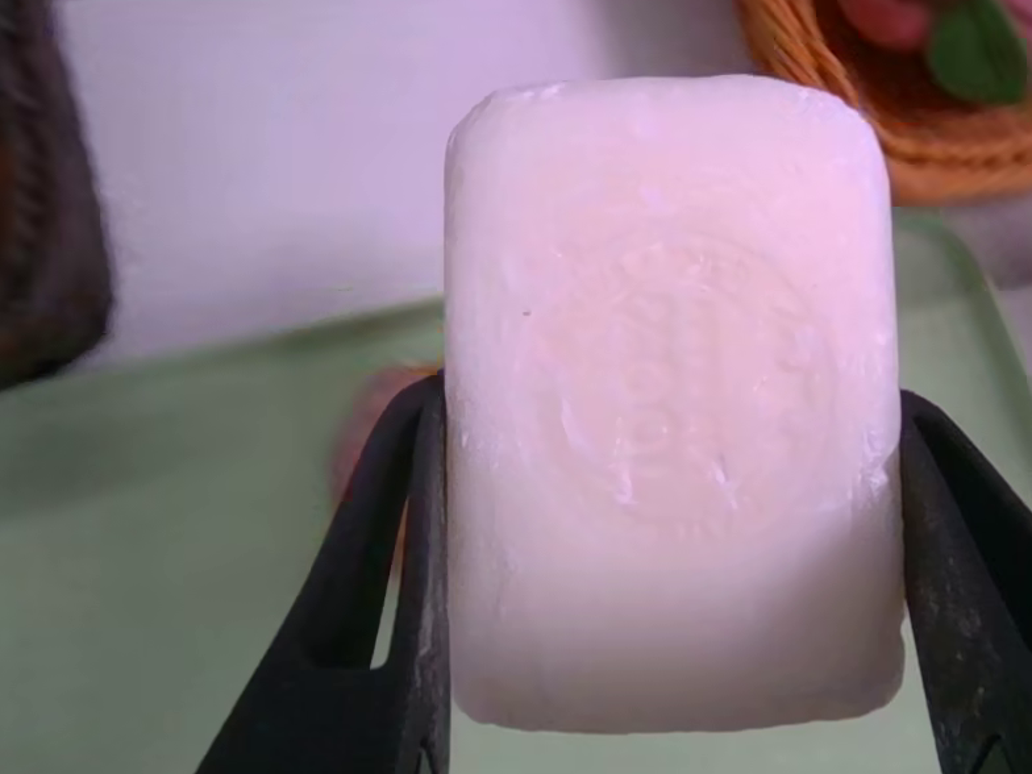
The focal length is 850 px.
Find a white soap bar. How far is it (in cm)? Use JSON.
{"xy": [673, 357], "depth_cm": 11.4}
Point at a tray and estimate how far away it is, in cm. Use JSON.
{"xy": [128, 482], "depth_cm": 29.0}
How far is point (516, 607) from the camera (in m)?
0.115
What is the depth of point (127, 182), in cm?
32.5
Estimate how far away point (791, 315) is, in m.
0.115
